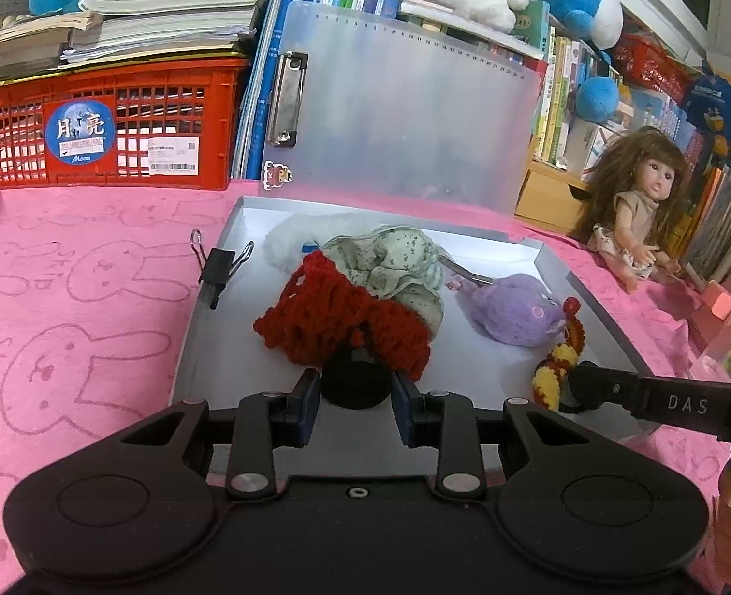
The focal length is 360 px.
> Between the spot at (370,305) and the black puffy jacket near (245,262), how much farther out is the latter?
not in view
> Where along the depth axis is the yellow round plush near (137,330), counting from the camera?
no yellow round plush in view
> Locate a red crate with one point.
(108,135)
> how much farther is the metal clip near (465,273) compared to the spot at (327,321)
0.113 m
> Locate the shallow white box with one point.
(224,237)
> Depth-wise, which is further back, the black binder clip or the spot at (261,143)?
the spot at (261,143)
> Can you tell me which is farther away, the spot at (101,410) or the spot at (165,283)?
the spot at (165,283)
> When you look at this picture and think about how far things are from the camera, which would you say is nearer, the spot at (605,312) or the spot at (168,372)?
the spot at (168,372)
